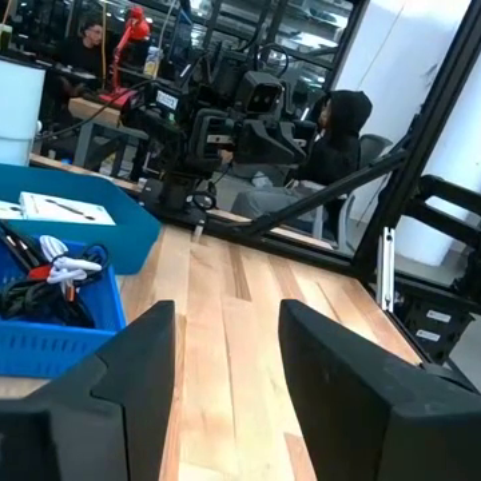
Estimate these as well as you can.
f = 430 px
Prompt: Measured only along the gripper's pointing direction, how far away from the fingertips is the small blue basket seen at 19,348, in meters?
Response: That'd be 0.164 meters.

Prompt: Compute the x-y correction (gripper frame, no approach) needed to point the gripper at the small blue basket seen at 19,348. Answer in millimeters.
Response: It's 133 millimeters to the left and 117 millimeters down in the gripper's frame.

